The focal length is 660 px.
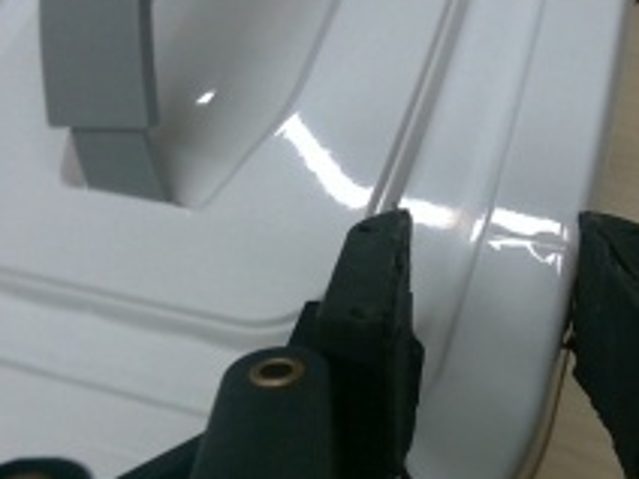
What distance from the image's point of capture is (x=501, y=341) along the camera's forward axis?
9.8 cm

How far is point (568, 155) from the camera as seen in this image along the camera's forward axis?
0.12m

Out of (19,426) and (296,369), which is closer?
(296,369)

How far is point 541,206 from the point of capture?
11.1 cm

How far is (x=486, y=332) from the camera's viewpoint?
0.10m

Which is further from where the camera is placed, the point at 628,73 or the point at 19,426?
the point at 628,73

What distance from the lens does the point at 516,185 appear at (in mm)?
117

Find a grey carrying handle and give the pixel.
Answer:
(100,28)

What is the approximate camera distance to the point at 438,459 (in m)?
0.09

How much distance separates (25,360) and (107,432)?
3.4cm

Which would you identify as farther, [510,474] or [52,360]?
[52,360]

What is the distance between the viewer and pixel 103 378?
0.14 meters

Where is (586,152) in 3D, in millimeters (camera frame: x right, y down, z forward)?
(50, -16, 116)

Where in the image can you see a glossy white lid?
[299,134]

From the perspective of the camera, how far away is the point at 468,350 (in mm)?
100

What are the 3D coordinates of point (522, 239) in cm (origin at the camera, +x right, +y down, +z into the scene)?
(3.5, 0.0, 10.8)

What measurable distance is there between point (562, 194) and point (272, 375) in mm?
65
